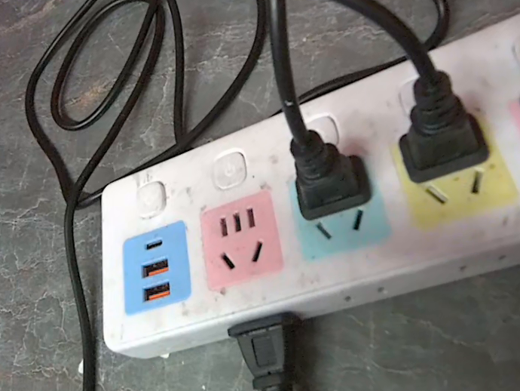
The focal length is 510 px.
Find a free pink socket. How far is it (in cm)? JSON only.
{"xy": [239, 227], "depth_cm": 21.4}
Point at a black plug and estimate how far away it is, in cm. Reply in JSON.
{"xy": [445, 146], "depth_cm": 16.9}
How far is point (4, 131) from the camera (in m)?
0.370
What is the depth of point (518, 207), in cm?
16.6
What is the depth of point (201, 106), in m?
0.290
